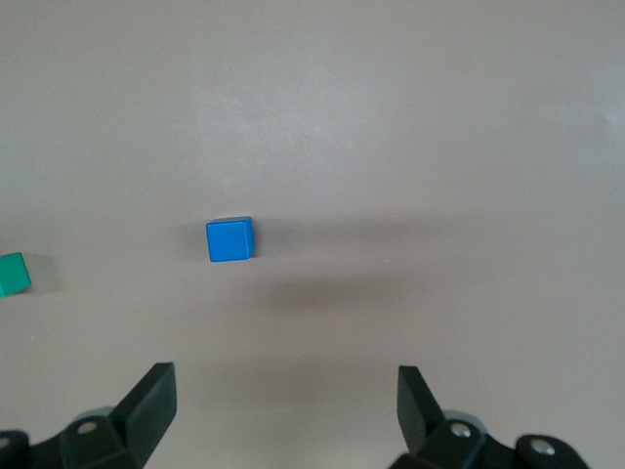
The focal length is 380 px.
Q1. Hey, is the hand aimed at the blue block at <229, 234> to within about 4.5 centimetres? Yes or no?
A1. No.

